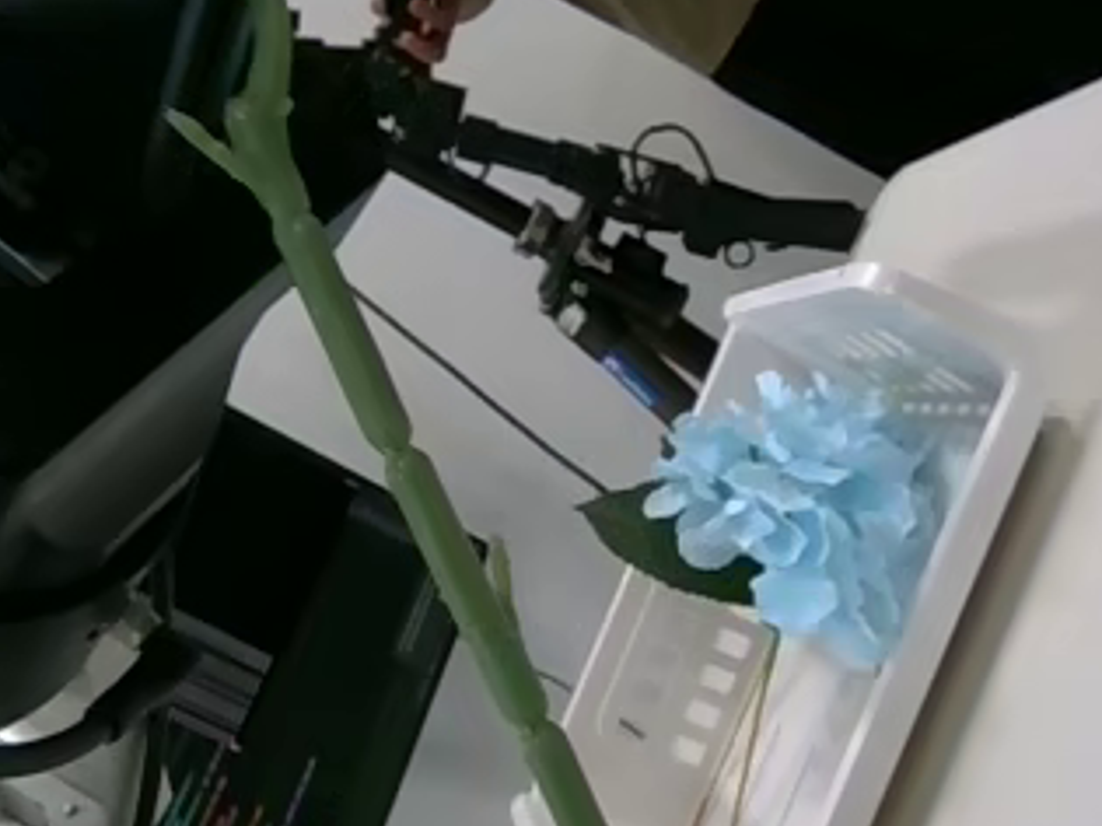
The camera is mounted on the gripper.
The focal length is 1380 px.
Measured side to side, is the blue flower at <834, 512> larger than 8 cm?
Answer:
Yep.
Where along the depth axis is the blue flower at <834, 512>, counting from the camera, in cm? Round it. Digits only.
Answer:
66
